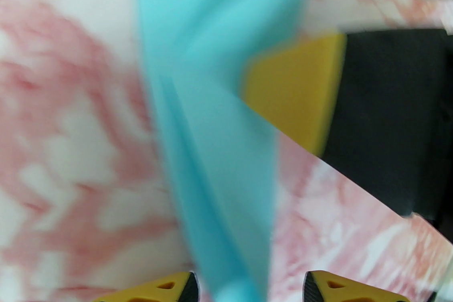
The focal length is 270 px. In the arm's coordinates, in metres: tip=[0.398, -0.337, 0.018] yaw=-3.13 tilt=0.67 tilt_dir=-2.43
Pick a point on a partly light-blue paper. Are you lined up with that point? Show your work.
Partly light-blue paper: at (216, 5)
Going straight down, the gripper lands at: (219, 262)
Offset right in the picture ≈ -0.003 m
Offset up in the picture ≈ 0.100 m
Picture right, in the arm's axes = (cos(yaw), sin(yaw)) = (cos(-3.13), sin(-3.13)) = (-1.000, -0.012)
Picture up, in the arm's axes = (-sin(yaw), cos(yaw)) = (0.012, -1.000)
Move = offset right × picture right + offset up × picture up = -0.003 × (-1.000, -0.012) + 0.100 × (0.012, -1.000) = (0.004, -0.100) m
Goal = tip + move = (0.398, -0.337) + (0.004, -0.100) = (0.402, -0.437) m
Length of the move = √(0.004² + (-0.100)²) = 0.100 m
Lined up (within 0.02 m)? 0.100 ≥ 0.02, so no
